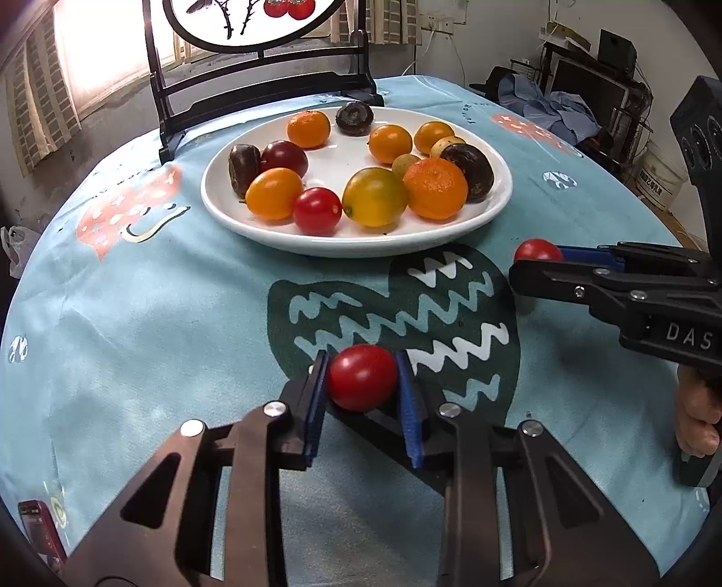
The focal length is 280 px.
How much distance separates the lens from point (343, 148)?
264 millimetres

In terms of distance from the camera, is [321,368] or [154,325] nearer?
[321,368]

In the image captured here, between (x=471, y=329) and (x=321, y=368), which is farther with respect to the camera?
(x=471, y=329)

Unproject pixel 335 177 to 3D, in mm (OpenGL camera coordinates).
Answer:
(-22, 94, -226)

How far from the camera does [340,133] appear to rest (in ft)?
0.93

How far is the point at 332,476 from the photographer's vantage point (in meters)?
0.10

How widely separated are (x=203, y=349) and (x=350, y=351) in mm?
84

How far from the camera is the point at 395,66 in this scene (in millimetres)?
866

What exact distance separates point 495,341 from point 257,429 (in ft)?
0.41

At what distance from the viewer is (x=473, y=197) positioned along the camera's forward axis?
0.616 feet

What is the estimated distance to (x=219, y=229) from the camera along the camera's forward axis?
0.19 metres

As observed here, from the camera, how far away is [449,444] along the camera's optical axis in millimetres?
67

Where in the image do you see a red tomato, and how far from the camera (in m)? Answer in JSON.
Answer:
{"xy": [316, 211], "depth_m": 0.157}

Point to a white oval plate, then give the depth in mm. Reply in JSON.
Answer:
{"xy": [496, 203], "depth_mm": 157}

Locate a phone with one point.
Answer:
(38, 528)

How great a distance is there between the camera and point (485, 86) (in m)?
0.92

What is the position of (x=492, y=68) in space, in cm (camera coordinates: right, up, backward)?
(66.4, 110.7, -96.2)

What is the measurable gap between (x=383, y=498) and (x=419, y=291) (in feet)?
0.36

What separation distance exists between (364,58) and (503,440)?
0.52 m

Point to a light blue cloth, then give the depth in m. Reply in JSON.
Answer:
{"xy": [135, 316], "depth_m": 0.138}

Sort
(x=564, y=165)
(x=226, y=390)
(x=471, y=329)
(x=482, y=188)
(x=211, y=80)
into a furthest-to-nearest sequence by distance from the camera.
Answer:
(x=211, y=80)
(x=564, y=165)
(x=482, y=188)
(x=471, y=329)
(x=226, y=390)
